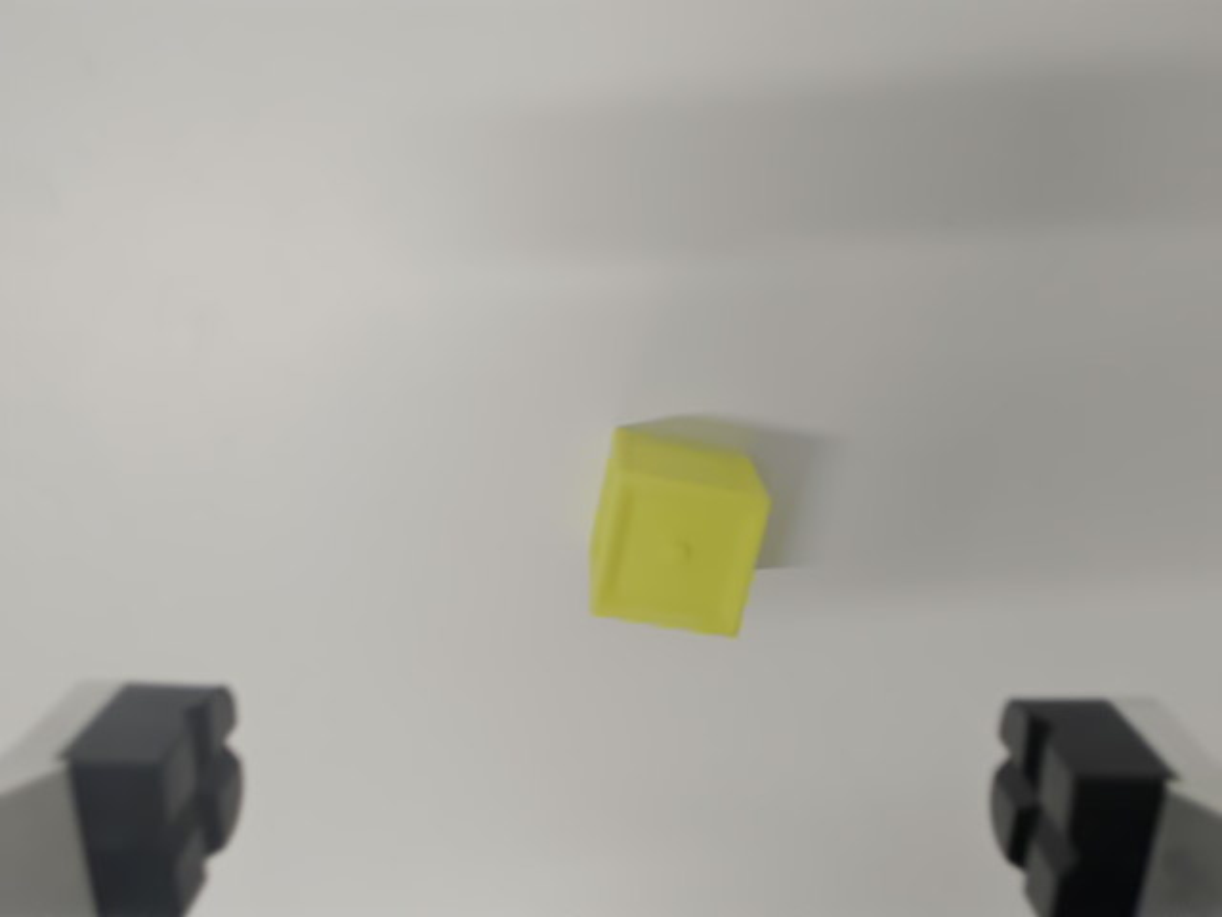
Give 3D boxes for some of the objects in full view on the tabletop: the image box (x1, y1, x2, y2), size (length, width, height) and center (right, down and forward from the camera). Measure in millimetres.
1. yellow cube: [592, 428, 769, 636], [57, 57, 51], [22, 24, 358] mm

